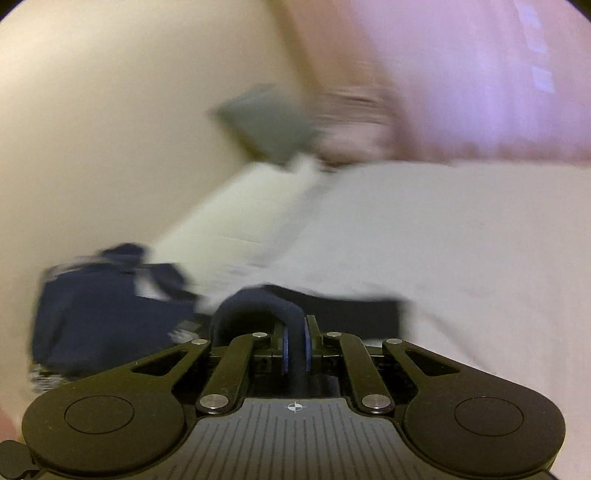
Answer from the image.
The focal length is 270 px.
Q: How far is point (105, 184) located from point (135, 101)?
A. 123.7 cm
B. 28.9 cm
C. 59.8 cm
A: B.
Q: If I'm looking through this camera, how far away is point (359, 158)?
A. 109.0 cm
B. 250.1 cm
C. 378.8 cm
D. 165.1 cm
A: A.
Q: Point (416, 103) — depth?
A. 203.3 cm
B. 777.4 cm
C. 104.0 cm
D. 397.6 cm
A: C.
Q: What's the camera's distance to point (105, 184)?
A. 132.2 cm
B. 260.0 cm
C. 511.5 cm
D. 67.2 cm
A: D.
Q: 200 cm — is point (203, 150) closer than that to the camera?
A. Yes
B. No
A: A.
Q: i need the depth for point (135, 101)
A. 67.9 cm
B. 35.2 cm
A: A.
